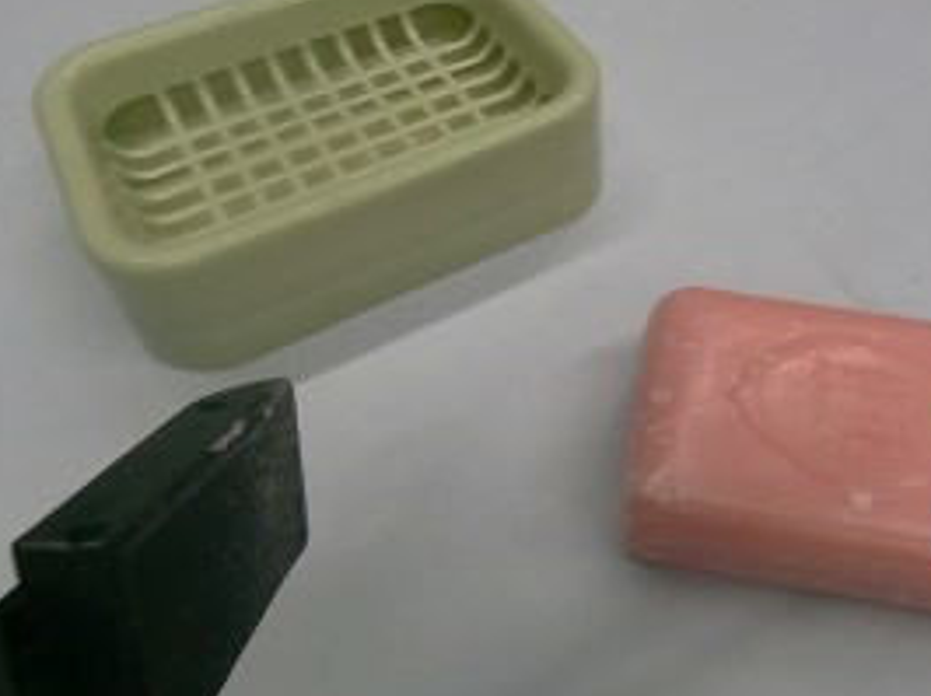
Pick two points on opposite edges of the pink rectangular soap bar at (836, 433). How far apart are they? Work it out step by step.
Real span: about 5.1 cm
Edges: (810, 586), (858, 313)
Apparent span = sqrt((858 - 810)^2 + (586 - 313)^2) = 277 px
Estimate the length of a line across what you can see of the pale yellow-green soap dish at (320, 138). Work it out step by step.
Real span: about 11.8 cm
Edges: (81, 232), (592, 62)
Apparent span = sqrt((592 - 81)^2 + (232 - 62)^2) = 539 px
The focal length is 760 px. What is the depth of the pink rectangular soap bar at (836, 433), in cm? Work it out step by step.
Depth = focal length * real span / apparent span = 760 * 5.1 / 277 = 14.0 cm
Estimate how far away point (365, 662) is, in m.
0.139
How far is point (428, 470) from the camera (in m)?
0.160
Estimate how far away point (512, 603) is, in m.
0.145
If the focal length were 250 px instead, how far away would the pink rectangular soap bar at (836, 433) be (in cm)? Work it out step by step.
Depth = focal length * real span / apparent span = 250 * 5.1 / 277 = 4.6 cm
